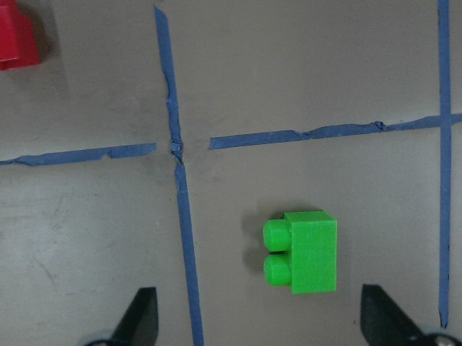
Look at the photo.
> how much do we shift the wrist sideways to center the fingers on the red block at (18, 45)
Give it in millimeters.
Compared with the fingertips, the red block at (18, 45) sits off to the side by 168 millimeters to the left.
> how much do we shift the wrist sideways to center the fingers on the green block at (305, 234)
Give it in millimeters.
Compared with the fingertips, the green block at (305, 234) sits off to the side by 46 millimeters to the right.
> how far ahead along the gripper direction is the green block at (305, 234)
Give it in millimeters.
Projected onto the approach axis, the distance from the fingertips to the green block at (305, 234) comes to 106 millimeters.
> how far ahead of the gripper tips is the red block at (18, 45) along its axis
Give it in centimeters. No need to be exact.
In the pointing direction, the distance still to close between the jaws and the red block at (18, 45) is 10 centimeters.
